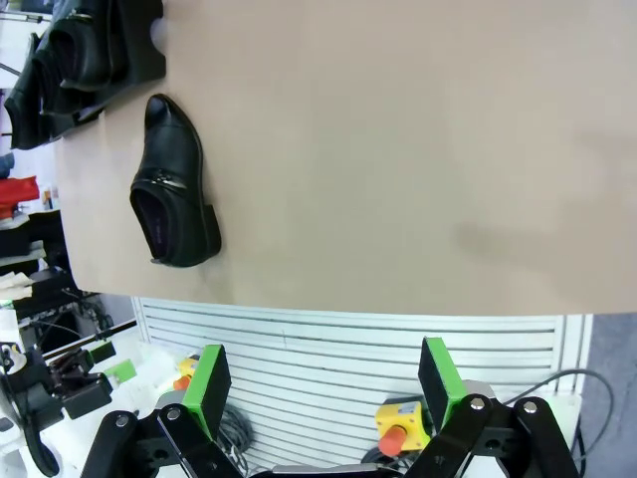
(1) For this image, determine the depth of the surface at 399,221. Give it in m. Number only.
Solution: 0.385
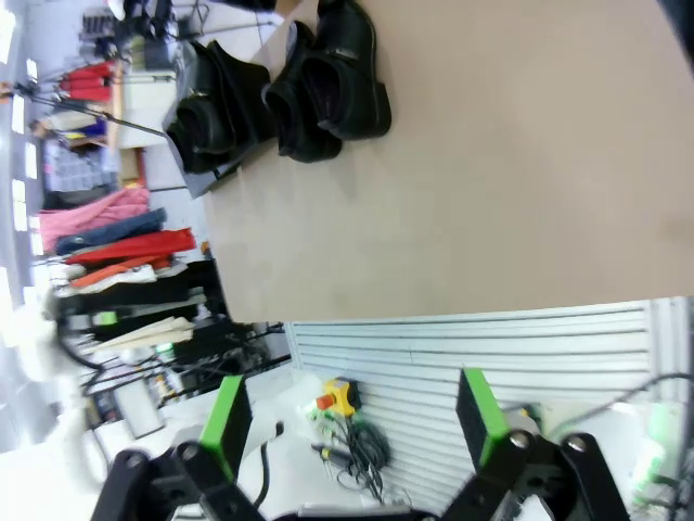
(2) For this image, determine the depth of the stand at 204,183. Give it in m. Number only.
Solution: 0.946
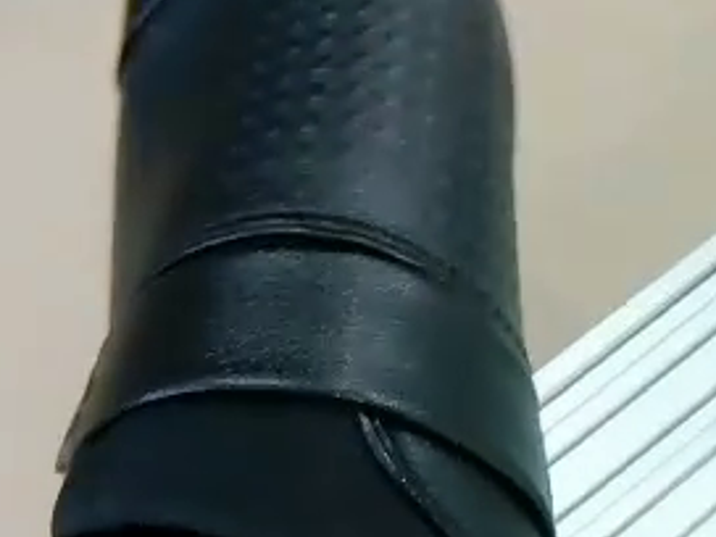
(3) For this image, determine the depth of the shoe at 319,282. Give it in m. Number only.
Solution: 0.133
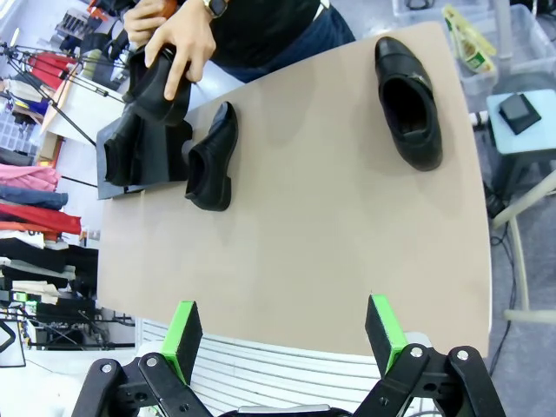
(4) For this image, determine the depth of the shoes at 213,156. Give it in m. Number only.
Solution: 0.641
